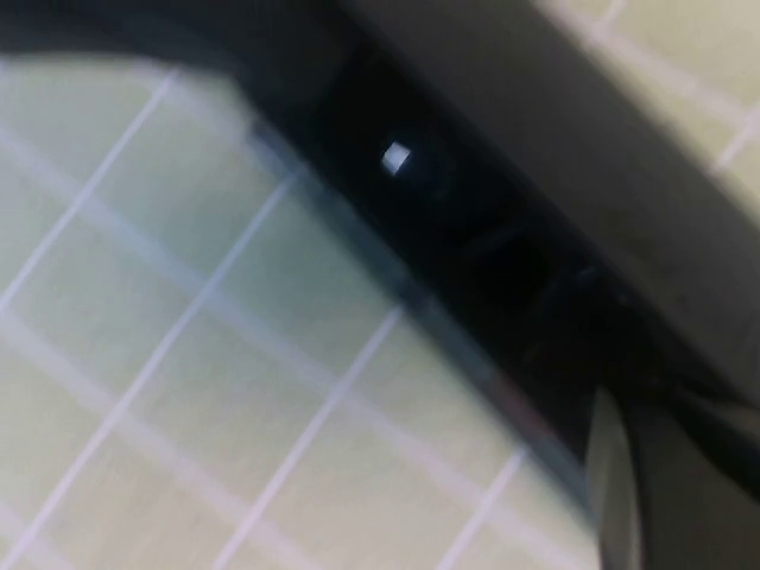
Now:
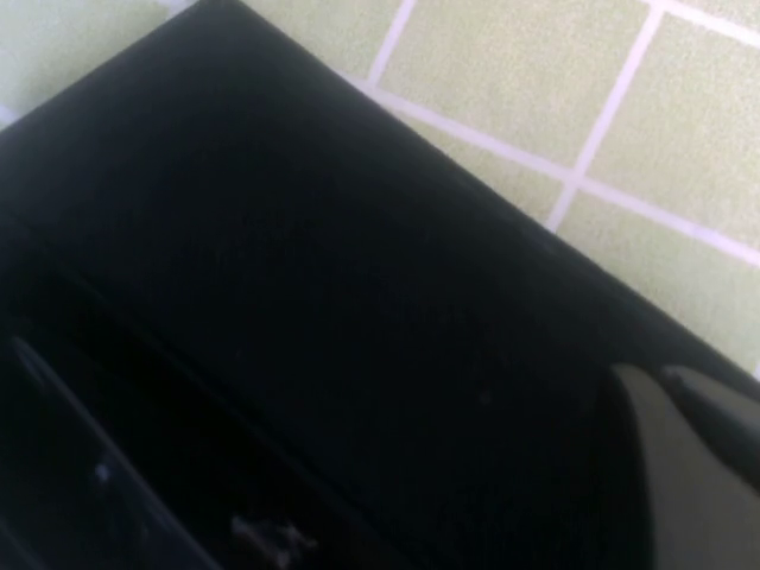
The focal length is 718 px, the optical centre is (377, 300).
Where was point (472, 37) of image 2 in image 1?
out of view
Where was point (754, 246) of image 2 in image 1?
out of view
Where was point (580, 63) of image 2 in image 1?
out of view
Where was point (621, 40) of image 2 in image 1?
out of view
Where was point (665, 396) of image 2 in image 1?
on the gripper
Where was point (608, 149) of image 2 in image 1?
out of view
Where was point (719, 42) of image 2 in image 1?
out of view
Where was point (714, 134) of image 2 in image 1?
out of view
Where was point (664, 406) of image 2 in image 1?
on the gripper
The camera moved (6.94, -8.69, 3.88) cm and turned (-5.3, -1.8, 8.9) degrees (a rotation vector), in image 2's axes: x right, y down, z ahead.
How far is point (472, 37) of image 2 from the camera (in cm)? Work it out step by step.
In image 1: out of view, so can't triangulate
Depth ≈ 15.4 cm
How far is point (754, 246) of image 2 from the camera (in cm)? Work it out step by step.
In image 1: out of view, so can't triangulate
Depth ≈ 14.1 cm
